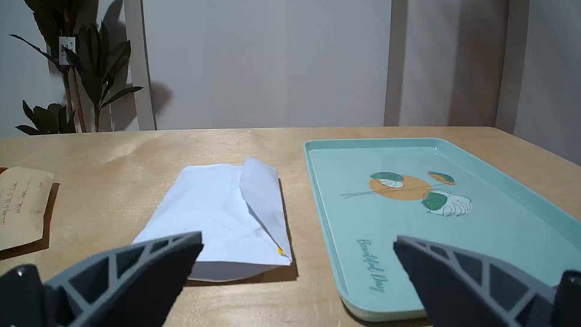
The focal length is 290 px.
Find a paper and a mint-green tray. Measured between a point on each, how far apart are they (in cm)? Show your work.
Paper: at (232, 202), depth ~ 24.8 cm
Mint-green tray: at (438, 194), depth ~ 31.8 cm
Gap in the image plane ~ 21.5 cm
Depth gap = 31.8 - 24.8 = 7.0 cm
Straight-line distance = sqrt(gap in the image plane**2 + depth gap**2) = sqrt(21.5**2 + 7.0**2) = 22.6 cm
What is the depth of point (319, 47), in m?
1.41
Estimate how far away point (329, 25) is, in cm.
137.4
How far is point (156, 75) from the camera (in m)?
1.58
